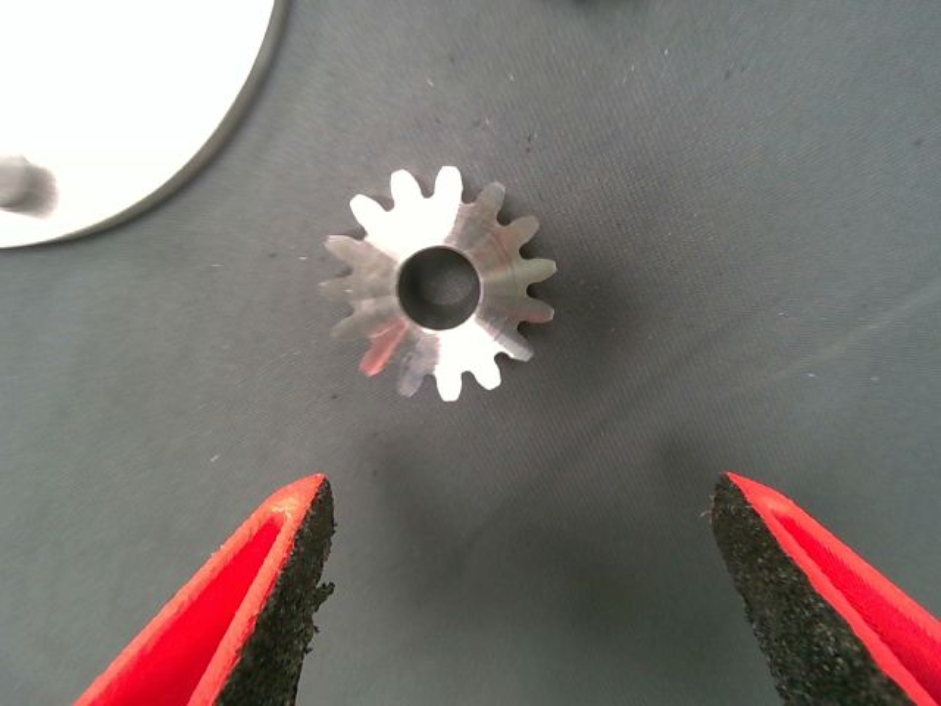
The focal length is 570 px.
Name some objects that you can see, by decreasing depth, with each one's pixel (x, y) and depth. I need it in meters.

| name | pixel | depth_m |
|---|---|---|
| silver metal gear | [416, 222] | 0.114 |
| white round plate | [108, 108] | 0.109 |

